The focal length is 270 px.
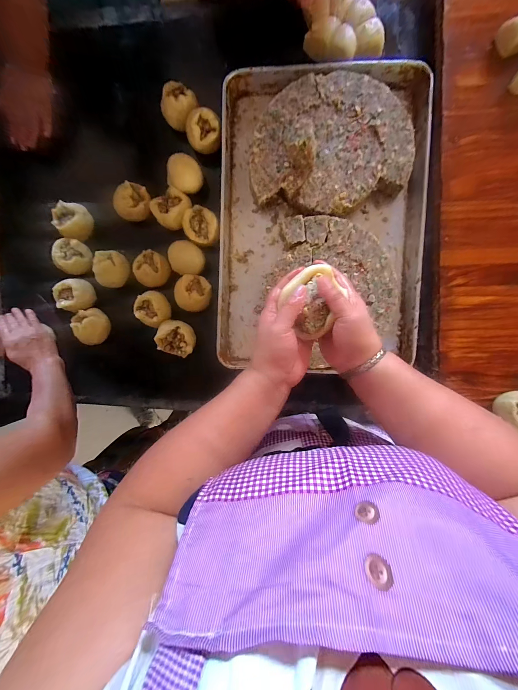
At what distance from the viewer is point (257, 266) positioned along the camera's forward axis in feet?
2.013

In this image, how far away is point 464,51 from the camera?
524 millimetres

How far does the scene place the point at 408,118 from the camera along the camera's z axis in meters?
0.517

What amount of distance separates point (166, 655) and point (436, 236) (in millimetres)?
690

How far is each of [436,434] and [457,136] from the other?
0.592m

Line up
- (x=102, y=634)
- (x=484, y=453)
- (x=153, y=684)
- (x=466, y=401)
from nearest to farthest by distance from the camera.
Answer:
(x=153, y=684), (x=102, y=634), (x=484, y=453), (x=466, y=401)

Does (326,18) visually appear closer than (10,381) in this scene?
Yes

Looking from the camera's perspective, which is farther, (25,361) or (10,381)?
(10,381)

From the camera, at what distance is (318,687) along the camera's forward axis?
5.37 inches

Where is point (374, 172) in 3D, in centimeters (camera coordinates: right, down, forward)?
(22.4, -33.3, 53.0)

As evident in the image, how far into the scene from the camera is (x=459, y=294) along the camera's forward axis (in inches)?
21.11

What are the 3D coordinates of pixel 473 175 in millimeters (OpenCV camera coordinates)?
(419, -332, 536)

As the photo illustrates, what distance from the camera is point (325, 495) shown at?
21.4 centimetres

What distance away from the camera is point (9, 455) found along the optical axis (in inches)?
14.50

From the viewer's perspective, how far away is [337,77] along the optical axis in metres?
0.525

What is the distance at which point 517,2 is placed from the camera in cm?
50.2

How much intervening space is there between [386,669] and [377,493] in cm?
8.5

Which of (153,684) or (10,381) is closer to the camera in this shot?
(153,684)

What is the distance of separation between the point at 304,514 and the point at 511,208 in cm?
68.7

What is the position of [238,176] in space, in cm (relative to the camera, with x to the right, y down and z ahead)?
(-4.6, -37.2, 60.5)

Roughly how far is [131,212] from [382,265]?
537 mm

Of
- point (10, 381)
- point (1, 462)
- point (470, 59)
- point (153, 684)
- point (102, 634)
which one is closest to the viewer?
point (153, 684)

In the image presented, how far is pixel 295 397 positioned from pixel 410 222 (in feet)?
1.441
